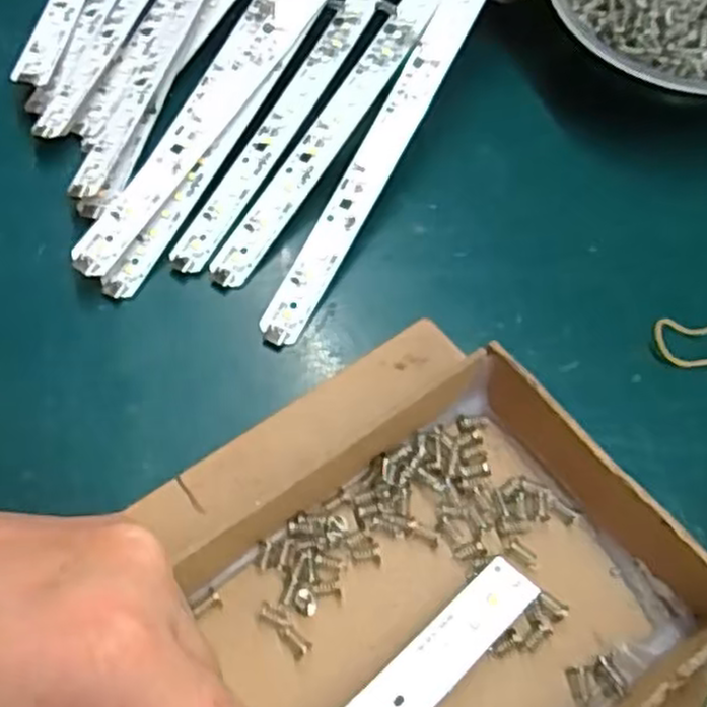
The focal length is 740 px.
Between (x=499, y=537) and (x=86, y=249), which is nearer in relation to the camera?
(x=499, y=537)

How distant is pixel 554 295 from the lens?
0.320 metres

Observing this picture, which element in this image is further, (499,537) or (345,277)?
(345,277)

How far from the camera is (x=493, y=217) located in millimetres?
338

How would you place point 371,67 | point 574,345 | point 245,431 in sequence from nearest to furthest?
point 245,431 → point 574,345 → point 371,67

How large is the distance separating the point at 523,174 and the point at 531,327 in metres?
0.083

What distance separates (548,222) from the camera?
340 millimetres

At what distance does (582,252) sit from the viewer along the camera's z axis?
1.092 ft

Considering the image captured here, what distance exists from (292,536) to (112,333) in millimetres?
115

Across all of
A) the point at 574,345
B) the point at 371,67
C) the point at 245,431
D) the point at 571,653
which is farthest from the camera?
the point at 371,67

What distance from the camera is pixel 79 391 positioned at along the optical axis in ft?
0.939

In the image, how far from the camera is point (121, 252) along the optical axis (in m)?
0.308

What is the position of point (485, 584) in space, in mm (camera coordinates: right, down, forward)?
(42, 75, 246)

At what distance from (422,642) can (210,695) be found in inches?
3.49

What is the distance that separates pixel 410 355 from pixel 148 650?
0.171 meters

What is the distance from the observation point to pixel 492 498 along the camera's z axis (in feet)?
0.879

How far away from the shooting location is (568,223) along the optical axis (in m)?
0.342

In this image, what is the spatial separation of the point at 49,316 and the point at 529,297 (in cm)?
20.2

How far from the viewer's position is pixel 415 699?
222 millimetres

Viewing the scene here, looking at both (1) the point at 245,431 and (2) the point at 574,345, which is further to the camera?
(2) the point at 574,345

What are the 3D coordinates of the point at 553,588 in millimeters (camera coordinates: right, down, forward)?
(66, 79, 255)

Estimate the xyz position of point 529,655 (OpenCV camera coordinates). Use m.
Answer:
(0.057, 0.098, 0.245)

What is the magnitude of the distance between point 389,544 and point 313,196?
5.98 inches
